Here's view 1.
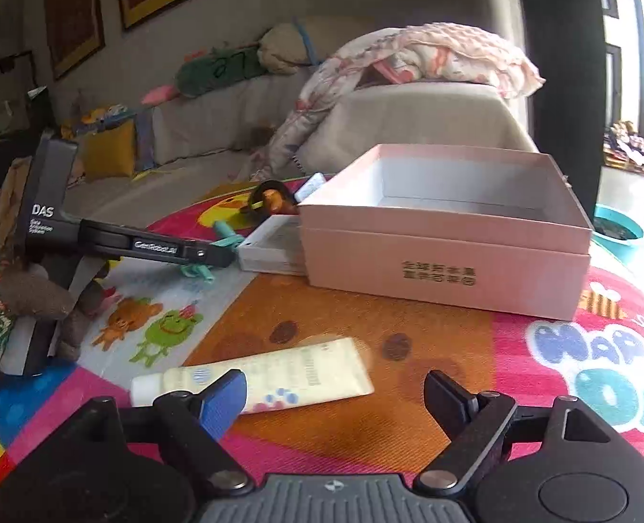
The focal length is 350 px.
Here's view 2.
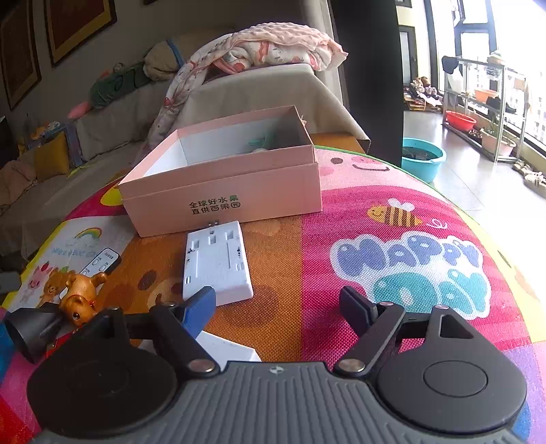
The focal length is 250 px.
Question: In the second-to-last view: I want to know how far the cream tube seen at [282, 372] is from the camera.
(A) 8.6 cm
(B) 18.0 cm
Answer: B

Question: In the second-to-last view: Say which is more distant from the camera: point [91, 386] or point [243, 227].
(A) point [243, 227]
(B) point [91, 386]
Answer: A

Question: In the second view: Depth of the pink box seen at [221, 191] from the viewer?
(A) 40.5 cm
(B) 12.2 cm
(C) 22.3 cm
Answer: C

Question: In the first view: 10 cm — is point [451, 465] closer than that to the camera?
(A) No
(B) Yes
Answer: B

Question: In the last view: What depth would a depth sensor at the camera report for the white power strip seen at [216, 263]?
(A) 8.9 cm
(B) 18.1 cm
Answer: B

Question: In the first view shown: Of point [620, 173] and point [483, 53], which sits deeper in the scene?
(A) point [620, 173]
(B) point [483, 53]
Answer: A

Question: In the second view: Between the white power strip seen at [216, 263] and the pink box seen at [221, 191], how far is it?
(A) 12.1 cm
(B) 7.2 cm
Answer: B

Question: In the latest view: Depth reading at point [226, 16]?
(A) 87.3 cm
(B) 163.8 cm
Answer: A

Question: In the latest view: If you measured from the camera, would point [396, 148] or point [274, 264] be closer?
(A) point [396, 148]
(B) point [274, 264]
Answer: B

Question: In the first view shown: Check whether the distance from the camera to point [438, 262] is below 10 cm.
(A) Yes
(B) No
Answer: B

